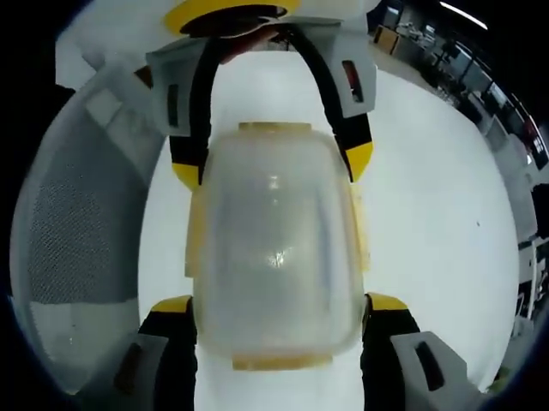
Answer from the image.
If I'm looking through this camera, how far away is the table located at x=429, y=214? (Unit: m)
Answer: The camera is 0.203 metres from the table located at x=429, y=214.
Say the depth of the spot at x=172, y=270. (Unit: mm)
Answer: Around 165 millimetres.
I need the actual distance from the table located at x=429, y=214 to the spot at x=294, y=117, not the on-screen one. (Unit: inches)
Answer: About 9.9 inches apart.
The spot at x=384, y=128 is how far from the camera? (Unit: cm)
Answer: The depth is 25.6 centimetres.
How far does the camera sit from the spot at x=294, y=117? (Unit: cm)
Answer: The spot at x=294, y=117 sits about 24.5 centimetres away.
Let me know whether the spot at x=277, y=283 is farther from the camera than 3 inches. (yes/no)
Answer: yes
